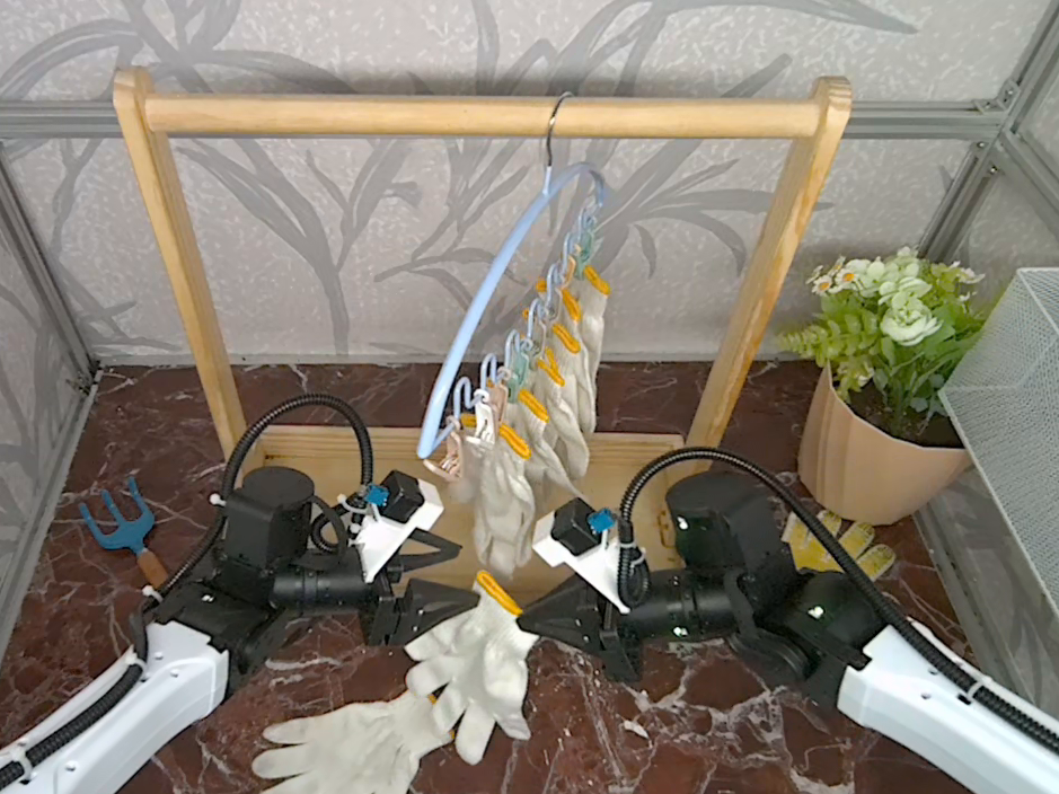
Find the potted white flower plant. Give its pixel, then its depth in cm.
(877, 442), 90.9 cm
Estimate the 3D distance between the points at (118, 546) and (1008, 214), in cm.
115.5
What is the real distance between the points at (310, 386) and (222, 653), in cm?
66.7
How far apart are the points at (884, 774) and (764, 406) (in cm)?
50.8
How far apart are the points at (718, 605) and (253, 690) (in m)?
0.534
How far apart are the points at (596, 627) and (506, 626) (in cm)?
9.1
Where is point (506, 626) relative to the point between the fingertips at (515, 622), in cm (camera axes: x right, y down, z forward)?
-0.7, 0.6, 0.9
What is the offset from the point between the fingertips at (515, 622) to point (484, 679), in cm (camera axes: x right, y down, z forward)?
-2.5, 6.0, 3.6
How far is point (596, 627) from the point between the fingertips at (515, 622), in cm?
7.9
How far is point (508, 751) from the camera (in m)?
0.868
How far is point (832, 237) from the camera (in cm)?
112.1
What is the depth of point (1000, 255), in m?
1.009
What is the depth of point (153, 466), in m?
1.122
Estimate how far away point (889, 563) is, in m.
1.013
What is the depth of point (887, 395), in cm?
98.0
